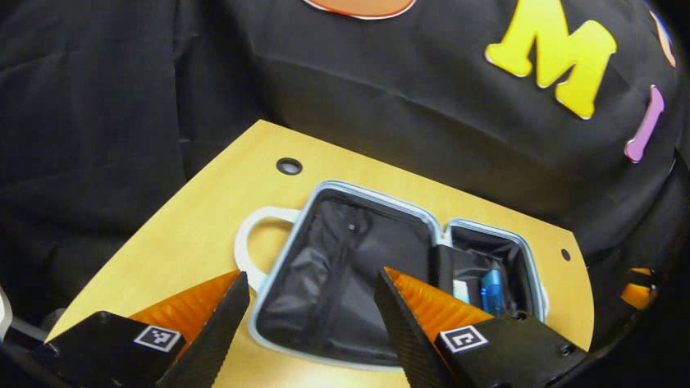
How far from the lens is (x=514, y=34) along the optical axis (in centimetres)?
34.4

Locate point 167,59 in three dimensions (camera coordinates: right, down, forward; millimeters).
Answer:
(-376, -318, 388)

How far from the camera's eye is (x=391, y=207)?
16.72 inches

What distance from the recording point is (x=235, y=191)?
410 millimetres

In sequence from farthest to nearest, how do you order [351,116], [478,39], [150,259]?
[351,116], [478,39], [150,259]

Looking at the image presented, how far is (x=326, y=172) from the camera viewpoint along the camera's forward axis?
0.531 m

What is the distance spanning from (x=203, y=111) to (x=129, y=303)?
545 millimetres

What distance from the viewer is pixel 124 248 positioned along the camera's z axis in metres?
0.252

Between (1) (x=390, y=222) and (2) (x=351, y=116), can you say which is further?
(2) (x=351, y=116)

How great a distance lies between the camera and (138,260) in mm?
254

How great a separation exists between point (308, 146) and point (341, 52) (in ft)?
0.817

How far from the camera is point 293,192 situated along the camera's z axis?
0.460 metres

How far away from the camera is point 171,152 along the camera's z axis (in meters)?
0.556

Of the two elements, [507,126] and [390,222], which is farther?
[507,126]

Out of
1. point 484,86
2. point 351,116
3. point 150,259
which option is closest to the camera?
point 150,259

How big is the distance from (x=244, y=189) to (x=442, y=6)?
0.542 m

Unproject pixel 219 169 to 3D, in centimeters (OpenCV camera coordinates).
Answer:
(-22.8, -4.7, 43.2)

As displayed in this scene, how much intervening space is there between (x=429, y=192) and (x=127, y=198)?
81.3cm

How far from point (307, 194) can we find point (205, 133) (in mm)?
384

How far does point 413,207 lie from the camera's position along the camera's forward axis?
42.7 cm

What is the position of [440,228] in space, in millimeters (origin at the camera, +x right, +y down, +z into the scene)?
(156, 66, 404)

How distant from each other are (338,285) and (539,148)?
582 millimetres

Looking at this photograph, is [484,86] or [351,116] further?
[351,116]
